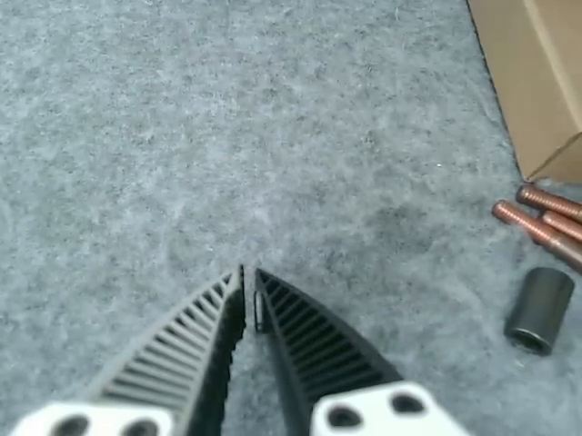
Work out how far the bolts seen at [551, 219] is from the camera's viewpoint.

It's 178 millimeters away.

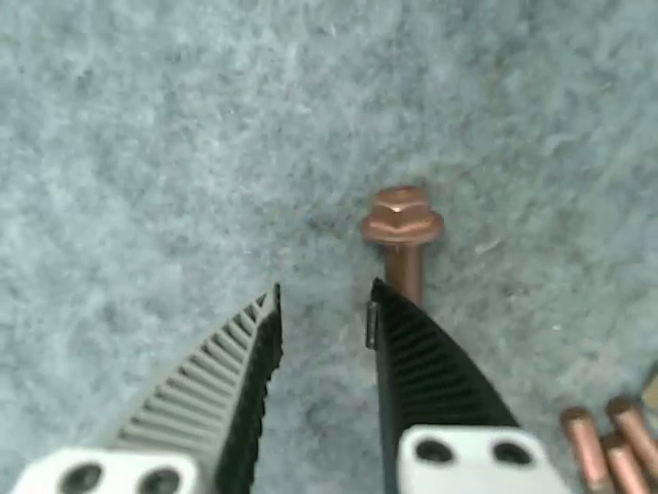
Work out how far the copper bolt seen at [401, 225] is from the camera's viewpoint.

It's 123 millimeters away.

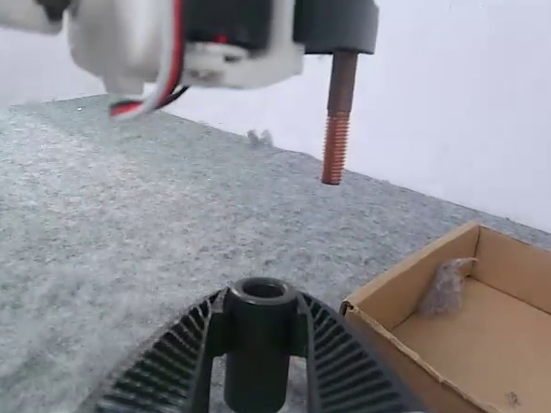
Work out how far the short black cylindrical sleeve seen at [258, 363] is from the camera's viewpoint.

It's 118 millimeters away.

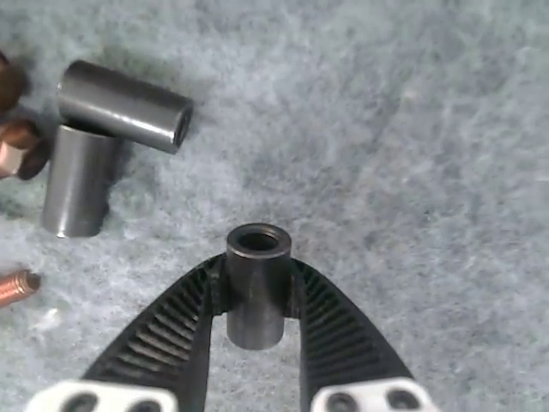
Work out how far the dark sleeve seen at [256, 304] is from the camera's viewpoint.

It's 114 millimeters away.

